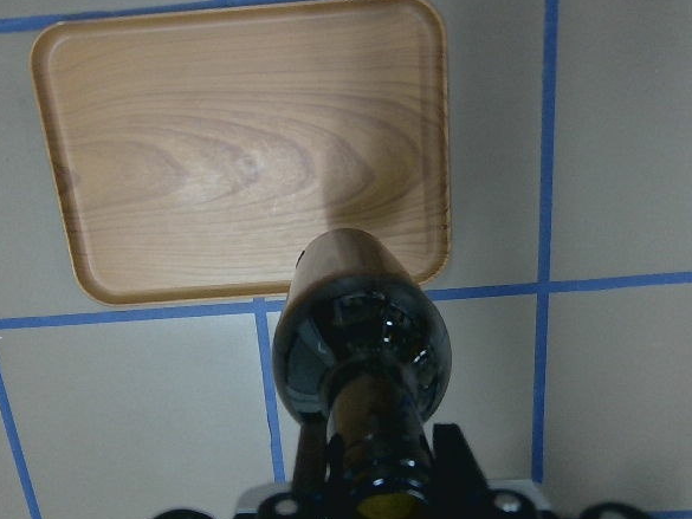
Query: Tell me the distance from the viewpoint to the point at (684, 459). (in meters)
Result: 0.512 meters
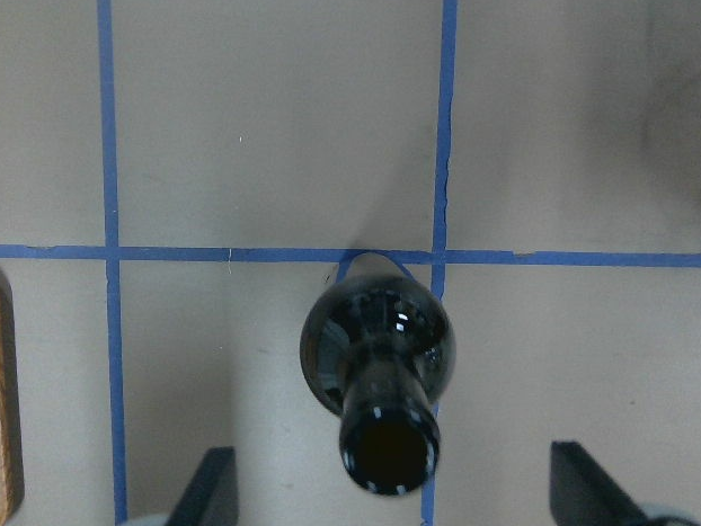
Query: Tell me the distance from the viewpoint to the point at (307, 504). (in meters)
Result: 0.408 meters
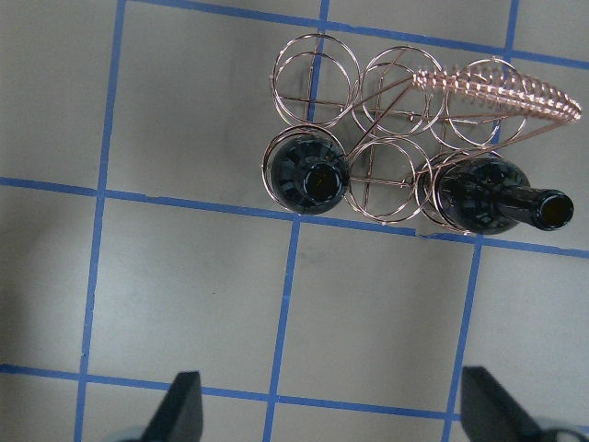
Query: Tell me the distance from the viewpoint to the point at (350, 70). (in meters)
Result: 0.523 meters
